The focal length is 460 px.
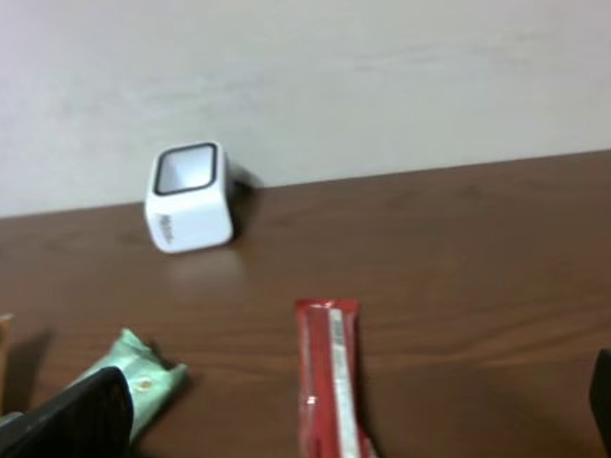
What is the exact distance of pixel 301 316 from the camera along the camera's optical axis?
357 millimetres

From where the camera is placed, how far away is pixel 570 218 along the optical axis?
16.57 inches

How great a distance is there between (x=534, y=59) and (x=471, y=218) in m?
0.204

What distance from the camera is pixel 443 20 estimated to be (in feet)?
1.616

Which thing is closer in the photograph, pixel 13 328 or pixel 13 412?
pixel 13 412

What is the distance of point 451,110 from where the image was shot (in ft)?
1.760

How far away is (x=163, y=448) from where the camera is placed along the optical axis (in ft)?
0.981

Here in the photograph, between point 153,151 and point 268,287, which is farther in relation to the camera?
point 153,151

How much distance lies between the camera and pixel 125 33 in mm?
569

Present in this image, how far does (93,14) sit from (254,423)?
0.513 meters

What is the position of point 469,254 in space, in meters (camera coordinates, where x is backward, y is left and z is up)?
(-0.406, -0.152, -0.024)

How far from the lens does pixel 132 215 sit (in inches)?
24.99

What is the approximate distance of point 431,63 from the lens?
1.693 ft

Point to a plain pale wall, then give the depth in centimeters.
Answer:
(467, 68), 51.0 centimeters

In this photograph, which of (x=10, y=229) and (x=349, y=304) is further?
(x=10, y=229)

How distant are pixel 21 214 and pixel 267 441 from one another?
63.1 centimetres

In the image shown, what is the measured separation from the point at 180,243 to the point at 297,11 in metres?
0.291

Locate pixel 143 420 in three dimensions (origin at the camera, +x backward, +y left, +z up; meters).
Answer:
(-0.311, 0.106, -0.127)
